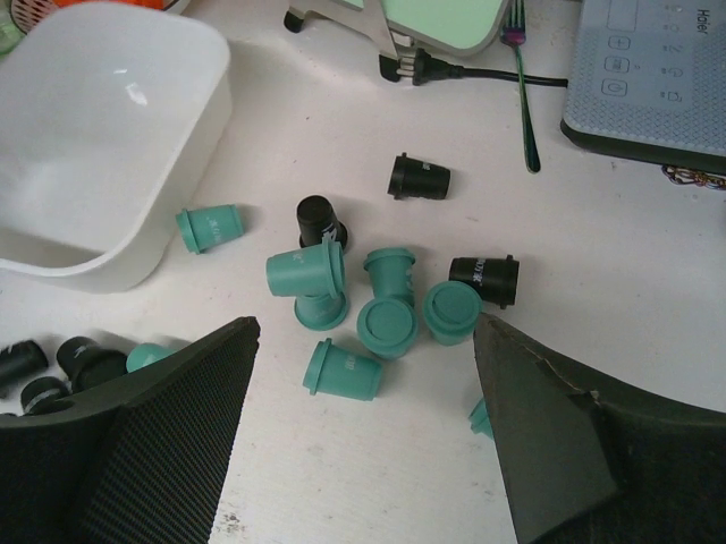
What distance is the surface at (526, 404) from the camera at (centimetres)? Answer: 10.1
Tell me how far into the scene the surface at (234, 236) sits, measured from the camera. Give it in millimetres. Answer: 340
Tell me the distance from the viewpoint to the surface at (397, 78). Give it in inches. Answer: 16.3
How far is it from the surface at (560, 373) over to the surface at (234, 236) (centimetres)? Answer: 28.9
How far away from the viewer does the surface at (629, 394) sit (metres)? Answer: 0.081
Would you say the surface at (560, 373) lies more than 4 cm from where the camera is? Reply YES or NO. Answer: YES
